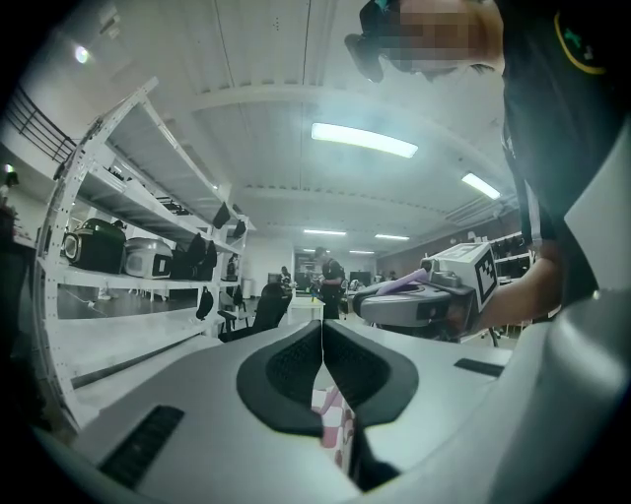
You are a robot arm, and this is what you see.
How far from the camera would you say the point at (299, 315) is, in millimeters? approx. 3904 millimeters
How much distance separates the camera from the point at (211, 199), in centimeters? approx. 129.4 centimeters
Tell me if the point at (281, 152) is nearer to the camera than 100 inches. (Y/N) Y
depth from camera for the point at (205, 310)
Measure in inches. approx. 41.6 inches
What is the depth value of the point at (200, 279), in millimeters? approx. 1235 millimeters
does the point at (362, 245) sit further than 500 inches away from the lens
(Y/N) N
